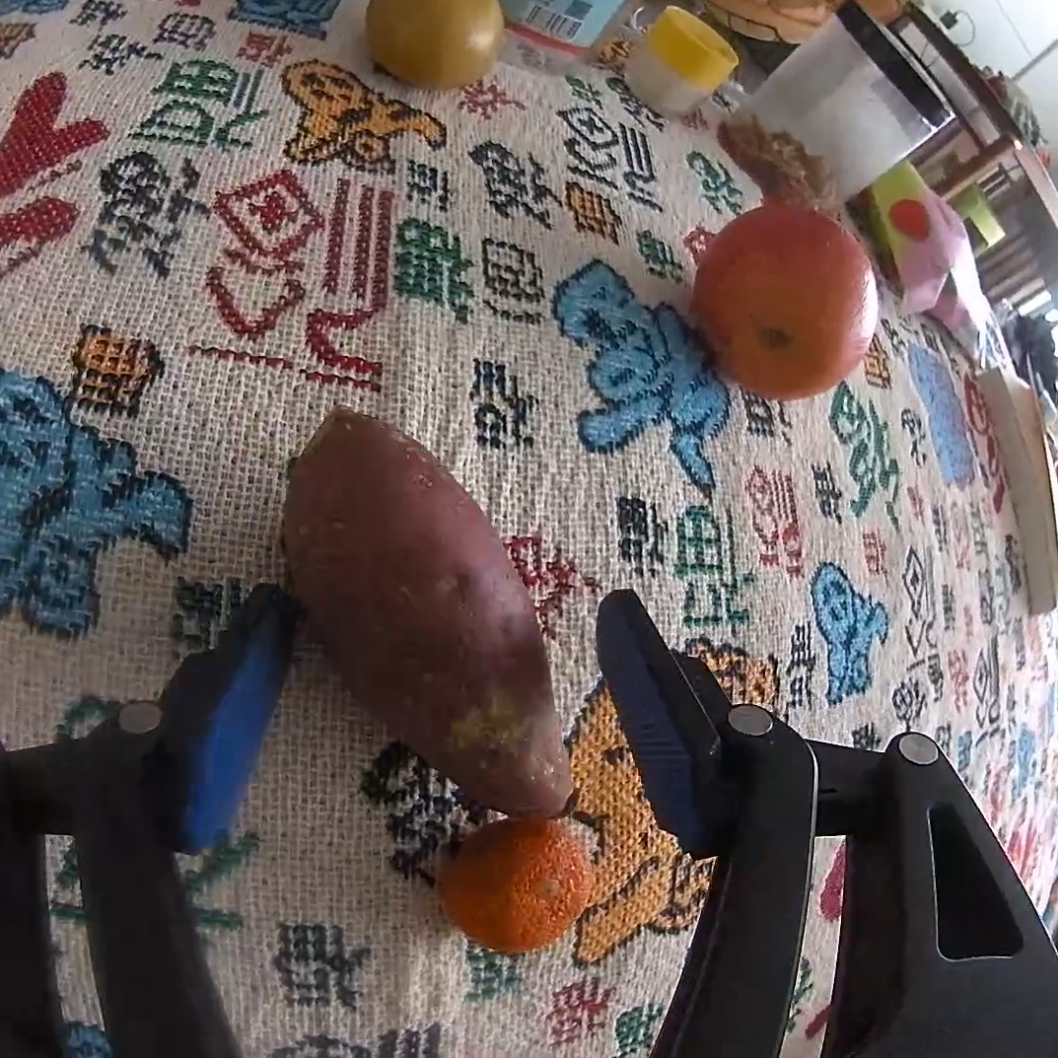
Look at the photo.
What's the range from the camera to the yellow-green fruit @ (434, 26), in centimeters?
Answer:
It's roughly 17.2 centimeters from the lens.
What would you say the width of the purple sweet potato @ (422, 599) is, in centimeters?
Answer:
Somewhere near 3.9 centimeters.
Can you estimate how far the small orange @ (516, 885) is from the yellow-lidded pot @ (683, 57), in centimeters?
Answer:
Looks like 32.6 centimeters.
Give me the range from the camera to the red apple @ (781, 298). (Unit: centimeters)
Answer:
It's about 16.5 centimeters away.
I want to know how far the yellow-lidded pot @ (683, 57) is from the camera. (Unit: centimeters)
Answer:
Around 23.7 centimeters.
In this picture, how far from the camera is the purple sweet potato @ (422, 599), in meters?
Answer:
I'd say 0.102 meters.
